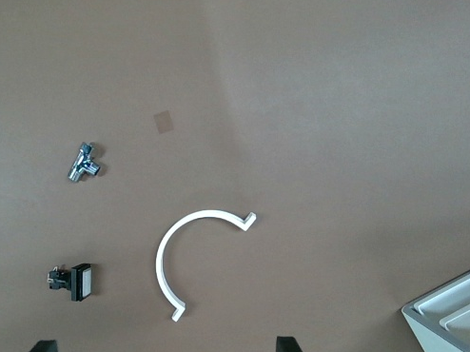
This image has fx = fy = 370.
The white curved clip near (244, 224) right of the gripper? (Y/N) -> Y
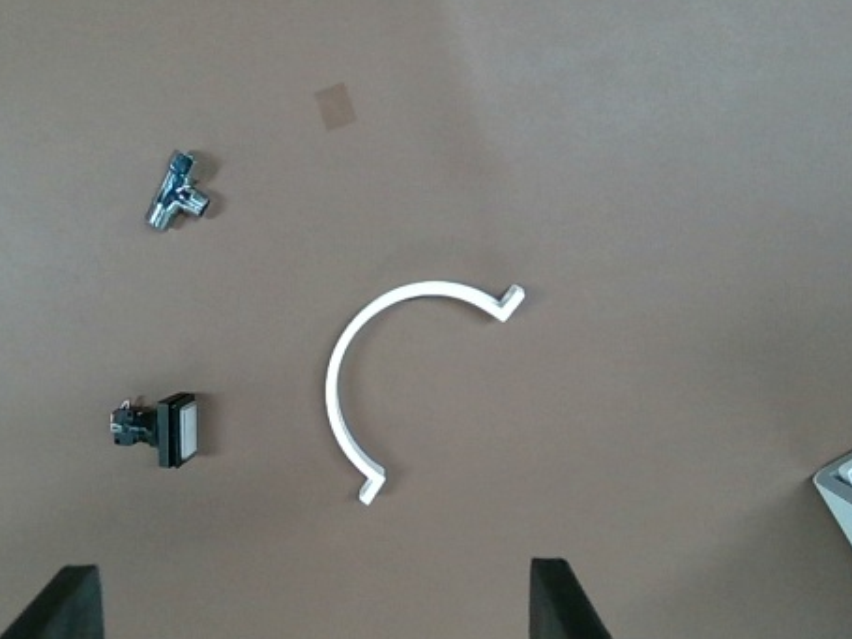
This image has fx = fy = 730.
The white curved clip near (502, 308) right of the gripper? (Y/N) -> Y
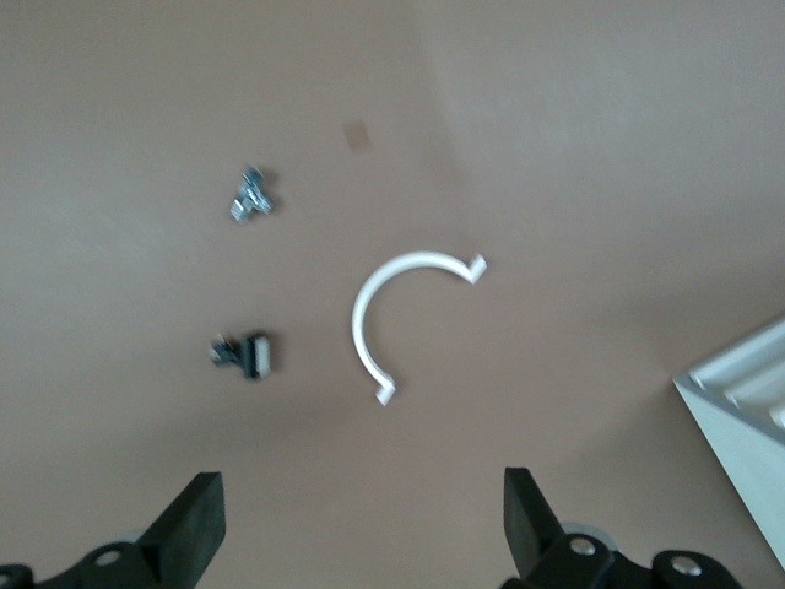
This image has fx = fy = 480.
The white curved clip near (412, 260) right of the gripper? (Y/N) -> Y
